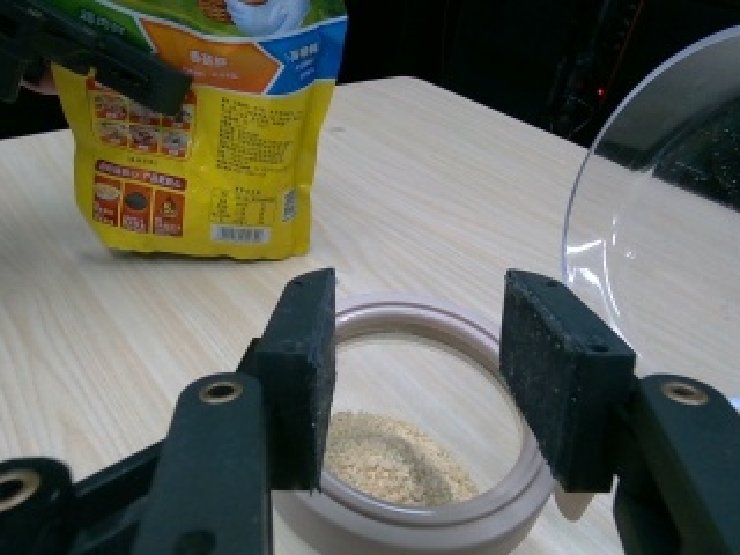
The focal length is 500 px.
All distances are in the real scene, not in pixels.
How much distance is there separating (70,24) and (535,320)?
238 millimetres

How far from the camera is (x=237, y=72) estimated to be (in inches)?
9.66

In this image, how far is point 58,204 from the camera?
0.34m

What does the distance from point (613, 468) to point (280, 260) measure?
0.27m

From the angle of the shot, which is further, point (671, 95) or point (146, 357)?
point (146, 357)

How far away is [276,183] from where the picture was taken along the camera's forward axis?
0.29 meters

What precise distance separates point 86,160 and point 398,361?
0.660 feet

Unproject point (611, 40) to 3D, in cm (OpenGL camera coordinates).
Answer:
(90.2, 88.4, -185.2)

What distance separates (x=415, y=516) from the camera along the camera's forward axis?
10.3 cm

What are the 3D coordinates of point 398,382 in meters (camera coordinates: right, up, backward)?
(0.015, -0.053, -0.253)

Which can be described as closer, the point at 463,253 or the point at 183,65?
the point at 183,65

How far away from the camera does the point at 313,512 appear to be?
10.2 cm

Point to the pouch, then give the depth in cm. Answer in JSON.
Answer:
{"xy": [209, 139], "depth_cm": 26.6}

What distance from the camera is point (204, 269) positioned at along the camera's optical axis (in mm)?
307

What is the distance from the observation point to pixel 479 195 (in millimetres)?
425

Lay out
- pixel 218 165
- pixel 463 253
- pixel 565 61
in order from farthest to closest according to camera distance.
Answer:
pixel 565 61 > pixel 463 253 > pixel 218 165

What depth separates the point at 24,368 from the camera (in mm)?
234

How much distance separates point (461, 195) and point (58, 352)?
1.009 ft
